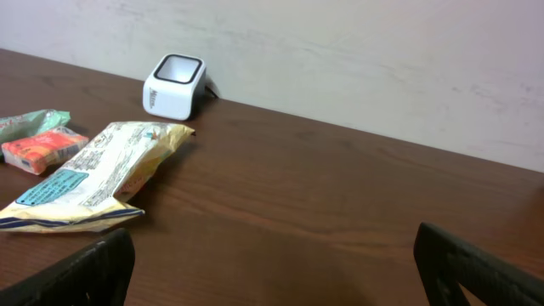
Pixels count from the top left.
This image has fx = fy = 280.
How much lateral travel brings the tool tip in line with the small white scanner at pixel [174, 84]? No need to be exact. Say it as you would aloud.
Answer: Left seventeen centimetres
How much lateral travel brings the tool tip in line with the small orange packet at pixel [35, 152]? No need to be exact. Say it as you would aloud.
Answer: Left twenty-seven centimetres
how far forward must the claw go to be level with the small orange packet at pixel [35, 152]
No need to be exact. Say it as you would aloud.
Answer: Twenty-one centimetres
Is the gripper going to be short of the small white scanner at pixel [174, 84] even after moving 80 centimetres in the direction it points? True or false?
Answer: False
